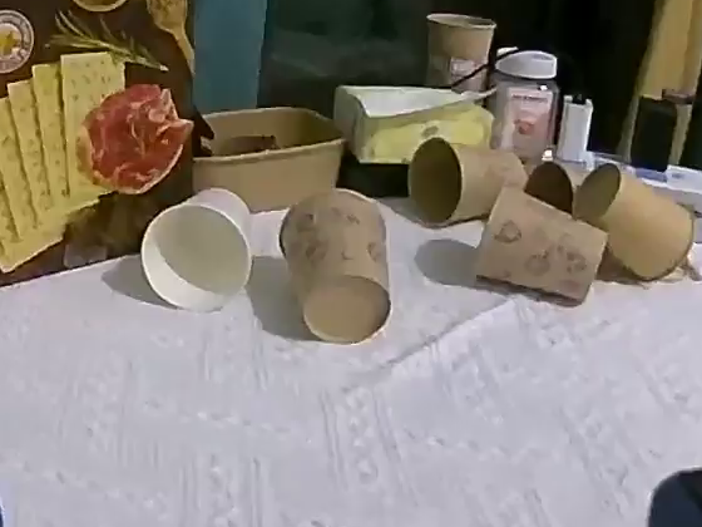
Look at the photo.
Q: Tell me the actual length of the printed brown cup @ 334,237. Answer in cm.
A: 9.9
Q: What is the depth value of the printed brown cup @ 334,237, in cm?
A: 48.1
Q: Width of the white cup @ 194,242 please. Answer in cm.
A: 7.4
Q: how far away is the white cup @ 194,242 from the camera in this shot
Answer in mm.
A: 501
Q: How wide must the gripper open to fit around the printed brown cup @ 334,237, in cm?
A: 5.8
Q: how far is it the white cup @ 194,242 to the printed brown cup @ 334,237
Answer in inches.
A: 3.7
